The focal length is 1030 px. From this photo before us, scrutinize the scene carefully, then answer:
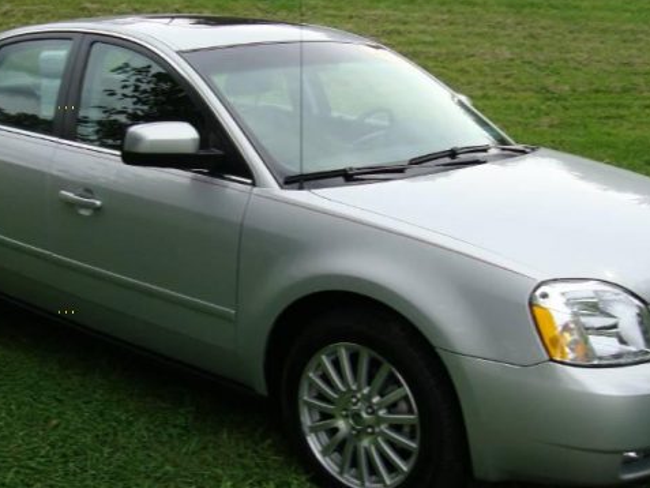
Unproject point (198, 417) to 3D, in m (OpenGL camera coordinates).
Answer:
(-0.54, -0.74, -4.36)

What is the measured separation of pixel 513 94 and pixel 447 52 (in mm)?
2070

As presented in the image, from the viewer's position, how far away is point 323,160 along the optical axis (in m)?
3.97

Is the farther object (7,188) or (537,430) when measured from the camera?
(7,188)

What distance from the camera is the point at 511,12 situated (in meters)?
16.7

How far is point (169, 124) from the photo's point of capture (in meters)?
3.84

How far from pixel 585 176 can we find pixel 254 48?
150 centimetres

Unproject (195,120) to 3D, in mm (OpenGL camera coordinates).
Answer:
(-515, 491, -4100)

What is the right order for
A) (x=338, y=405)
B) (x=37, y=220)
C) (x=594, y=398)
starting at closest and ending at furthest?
(x=594, y=398)
(x=338, y=405)
(x=37, y=220)

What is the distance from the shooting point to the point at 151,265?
409cm

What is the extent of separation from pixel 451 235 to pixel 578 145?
24.1ft

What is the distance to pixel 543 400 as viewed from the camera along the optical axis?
3083 mm

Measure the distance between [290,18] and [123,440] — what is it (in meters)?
11.9

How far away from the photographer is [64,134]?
4561 millimetres

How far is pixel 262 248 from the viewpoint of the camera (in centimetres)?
371

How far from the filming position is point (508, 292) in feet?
10.3

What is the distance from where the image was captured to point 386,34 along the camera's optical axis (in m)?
14.9

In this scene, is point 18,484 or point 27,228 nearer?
point 18,484

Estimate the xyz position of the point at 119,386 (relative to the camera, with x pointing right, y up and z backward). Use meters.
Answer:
(-0.93, -0.65, -4.67)

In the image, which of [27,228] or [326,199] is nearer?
[326,199]

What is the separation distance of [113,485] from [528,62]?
1106 cm

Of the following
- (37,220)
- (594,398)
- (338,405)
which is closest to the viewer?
(594,398)

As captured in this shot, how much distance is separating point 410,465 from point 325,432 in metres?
0.40
